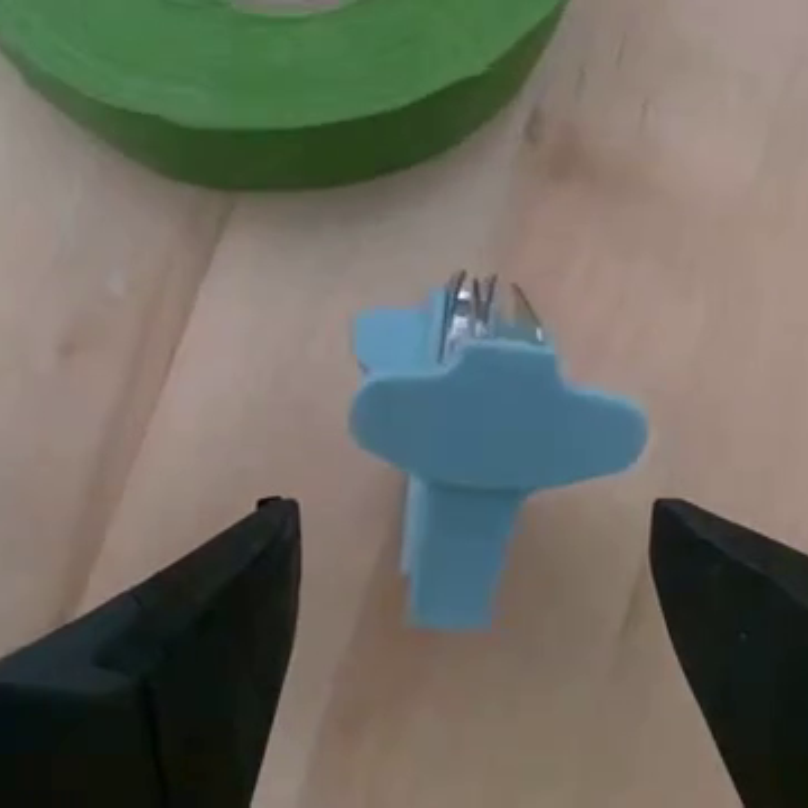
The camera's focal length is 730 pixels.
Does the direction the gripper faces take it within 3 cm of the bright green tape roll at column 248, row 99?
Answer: No.
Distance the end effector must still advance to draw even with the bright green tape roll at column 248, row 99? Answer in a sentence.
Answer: Projected onto the approach axis, the distance from the fingertips to the bright green tape roll at column 248, row 99 comes to 27 mm.
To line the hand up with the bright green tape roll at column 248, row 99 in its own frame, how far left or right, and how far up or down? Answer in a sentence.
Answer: Aligning the claw with the bright green tape roll at column 248, row 99 in the end effector's frame takes 37 mm to the left and 62 mm up.
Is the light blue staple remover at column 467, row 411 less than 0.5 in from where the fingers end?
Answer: No.
